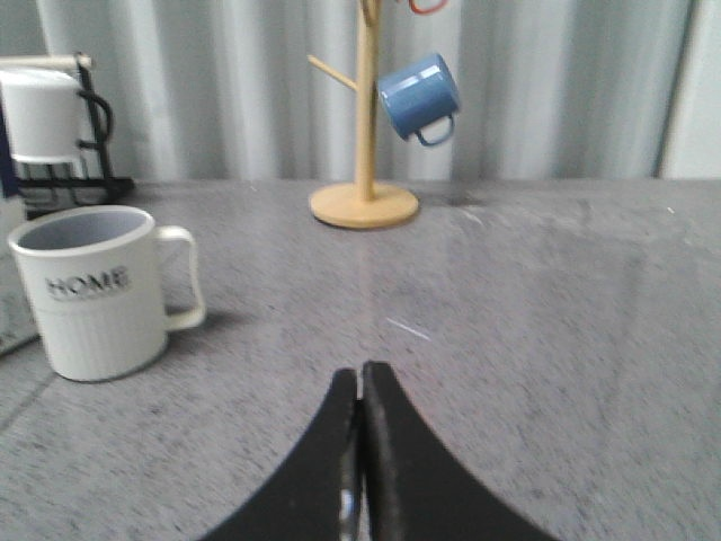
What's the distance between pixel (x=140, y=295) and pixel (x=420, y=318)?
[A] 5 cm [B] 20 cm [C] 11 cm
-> B
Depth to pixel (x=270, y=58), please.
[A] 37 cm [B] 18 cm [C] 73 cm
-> C
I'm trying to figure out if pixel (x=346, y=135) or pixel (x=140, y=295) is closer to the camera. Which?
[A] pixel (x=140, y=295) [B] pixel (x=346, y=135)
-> A
